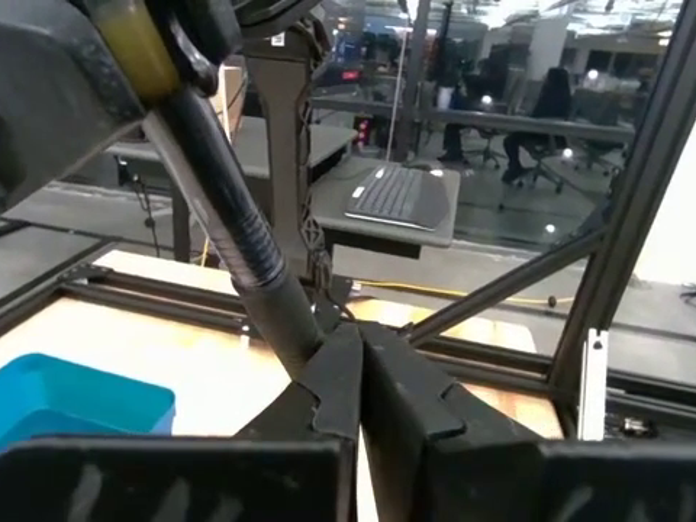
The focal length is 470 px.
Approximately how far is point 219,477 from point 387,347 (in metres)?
0.059

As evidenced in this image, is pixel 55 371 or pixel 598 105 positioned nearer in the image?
pixel 55 371

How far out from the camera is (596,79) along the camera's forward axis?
10.538 ft

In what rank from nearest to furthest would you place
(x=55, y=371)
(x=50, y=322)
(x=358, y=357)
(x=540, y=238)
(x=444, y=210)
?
(x=358, y=357) → (x=55, y=371) → (x=50, y=322) → (x=444, y=210) → (x=540, y=238)

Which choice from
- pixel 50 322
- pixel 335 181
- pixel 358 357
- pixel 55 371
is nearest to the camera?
pixel 358 357

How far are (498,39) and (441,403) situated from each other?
3580mm

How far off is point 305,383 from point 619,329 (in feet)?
8.984

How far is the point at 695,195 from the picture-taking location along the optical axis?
2.767m

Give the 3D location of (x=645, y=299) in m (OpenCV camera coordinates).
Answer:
(1.694, 0.220, 2.788)

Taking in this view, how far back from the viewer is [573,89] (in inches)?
127.84

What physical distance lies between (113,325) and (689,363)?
8.139ft

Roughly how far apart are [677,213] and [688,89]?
2.835m

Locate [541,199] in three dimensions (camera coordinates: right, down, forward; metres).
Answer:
(1.398, -0.447, 3.517)

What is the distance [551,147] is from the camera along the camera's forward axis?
3.392 metres

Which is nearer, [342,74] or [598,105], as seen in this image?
[342,74]

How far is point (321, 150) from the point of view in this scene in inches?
46.95

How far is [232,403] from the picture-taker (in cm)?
53.6

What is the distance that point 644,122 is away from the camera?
1.581ft

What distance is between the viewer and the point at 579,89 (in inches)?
127.67

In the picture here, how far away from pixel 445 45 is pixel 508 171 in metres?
0.983

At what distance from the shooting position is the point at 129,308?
679 mm

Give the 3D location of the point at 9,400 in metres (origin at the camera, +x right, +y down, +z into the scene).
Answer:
(-0.346, 0.143, 0.449)
